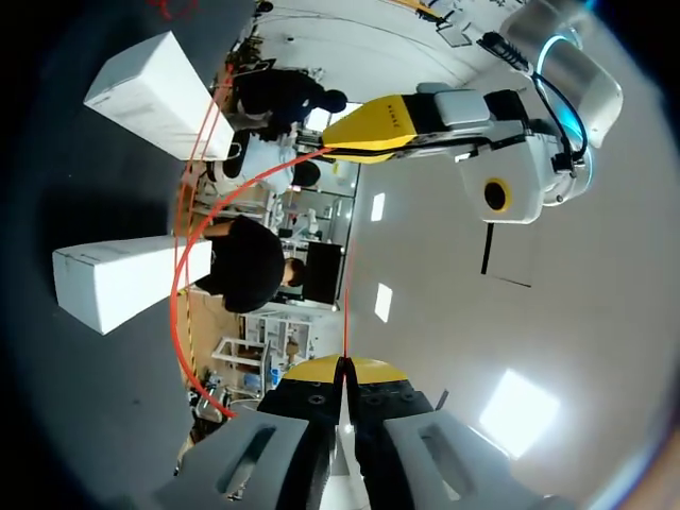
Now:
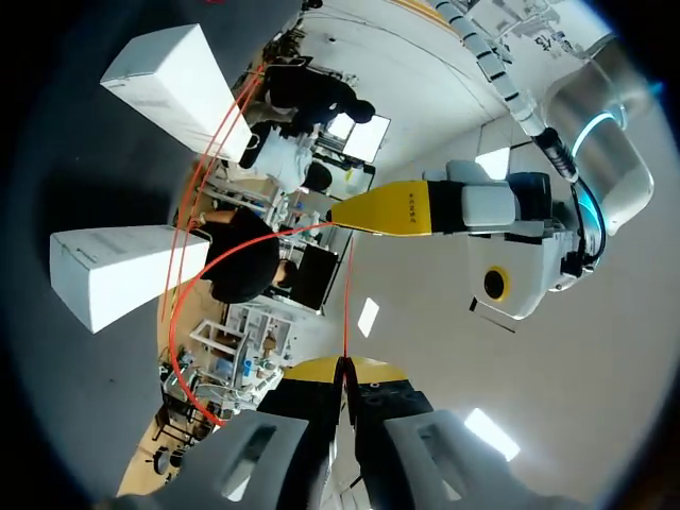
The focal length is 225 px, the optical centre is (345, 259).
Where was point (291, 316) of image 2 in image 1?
[308, 316]
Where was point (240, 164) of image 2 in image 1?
[227, 172]
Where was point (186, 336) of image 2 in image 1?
[208, 357]
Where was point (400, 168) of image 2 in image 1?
hidden
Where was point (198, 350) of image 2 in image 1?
[223, 368]
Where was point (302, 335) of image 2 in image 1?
[322, 333]
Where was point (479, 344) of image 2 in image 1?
[498, 305]
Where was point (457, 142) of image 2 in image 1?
hidden
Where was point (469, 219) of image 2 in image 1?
[447, 118]
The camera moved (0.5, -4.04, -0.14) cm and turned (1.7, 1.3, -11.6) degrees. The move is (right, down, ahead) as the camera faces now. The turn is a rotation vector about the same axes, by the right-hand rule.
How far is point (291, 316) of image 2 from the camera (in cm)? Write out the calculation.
In image 1: (308, 316)
Lens distortion: small
Without the rotation = (308, 316) rotated by (-1.7, -1.3, 11.6) degrees = (291, 314)
Parallax in y = 314 - 316 = -2 px, too small to triangulate
Depth by eye ≈ 477.4 cm
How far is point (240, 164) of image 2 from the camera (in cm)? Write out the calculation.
In image 1: (227, 172)
Lens distortion: too large to triangulate
Depth by eye ≈ 109.5 cm
